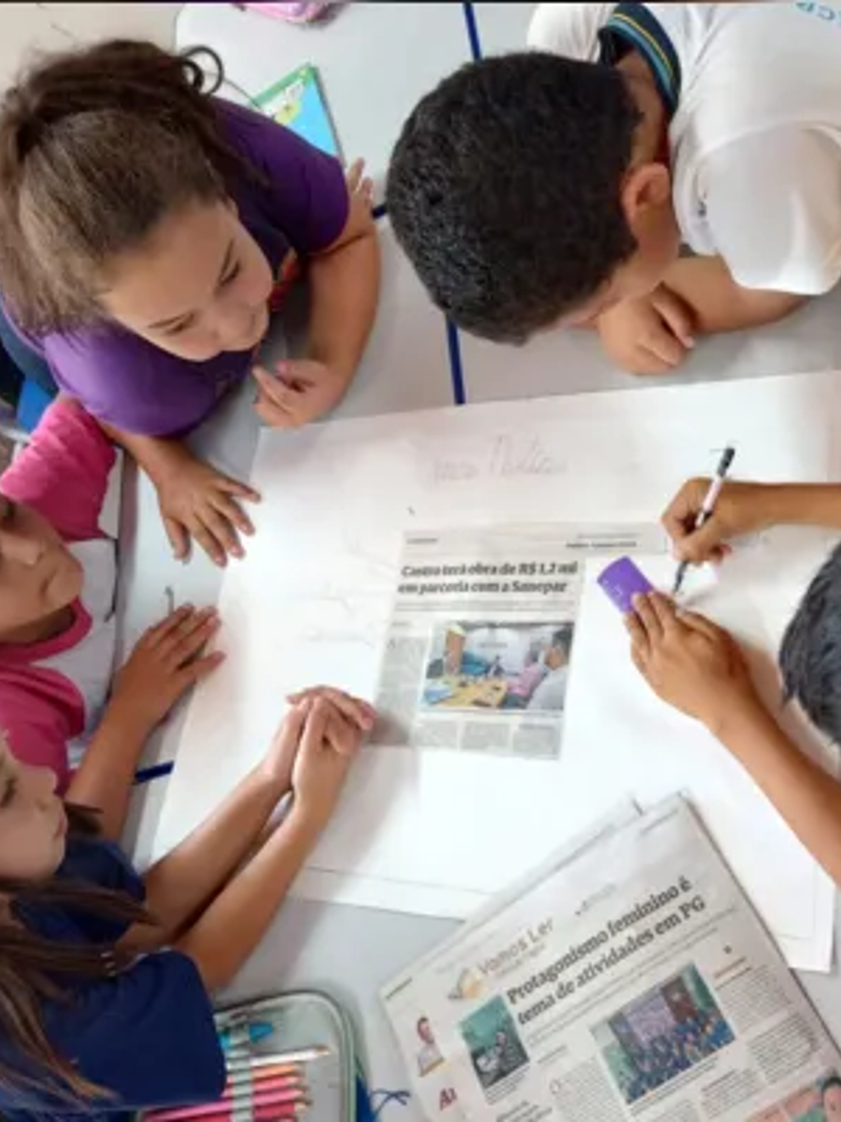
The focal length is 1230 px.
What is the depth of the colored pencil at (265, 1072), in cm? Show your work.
Edges: (227, 1077), (301, 1068)
Actual size across the line of sight ≈ 4.5 cm
Apparent size = √((301 - 227)² + (1077 - 1068)²) = 75 px
Distance from the camera = focal length · actual size / apparent size = 1230 · 4.5 / 75 = 73.8 cm
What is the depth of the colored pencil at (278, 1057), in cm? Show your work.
Edges: (225, 1056), (331, 1055)
Actual size across the line of sight ≈ 6.4 cm
Apparent size = √((331 - 225)² + (1056 - 1055)²) = 106 px
Distance from the camera = focal length · actual size / apparent size = 1230 · 6.4 / 106 = 74.3 cm
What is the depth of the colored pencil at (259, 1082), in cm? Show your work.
Edges: (227, 1084), (304, 1079)
Actual size across the line of sight ≈ 4.7 cm
Apparent size = √((304 - 227)² + (1084 - 1079)²) = 77 px
Distance from the camera = focal length · actual size / apparent size = 1230 · 4.7 / 77 = 75.1 cm
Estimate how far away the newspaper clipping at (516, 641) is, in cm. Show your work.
Edges: (401, 550), (658, 548)
Actual size across the line of sight ≈ 17.0 cm
Apparent size = √((658 - 401)² + (550 - 548)²) = 257 px
Distance from the camera = focal length · actual size / apparent size = 1230 · 17.0 / 257 = 81.4 cm
